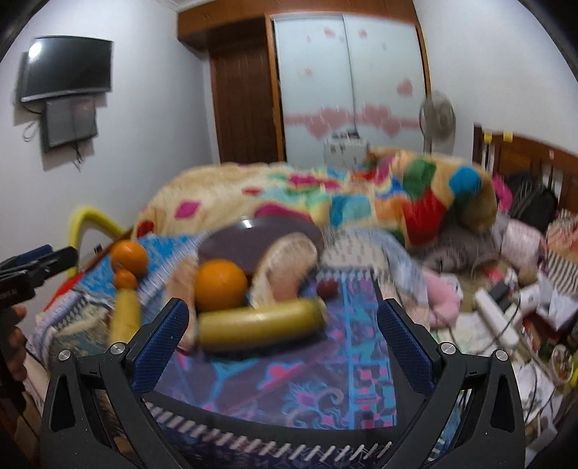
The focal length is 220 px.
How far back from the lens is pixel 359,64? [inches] about 59.2in
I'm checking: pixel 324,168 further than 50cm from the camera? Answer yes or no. yes
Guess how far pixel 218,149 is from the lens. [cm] about 269.9cm
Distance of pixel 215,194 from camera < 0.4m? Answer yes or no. no
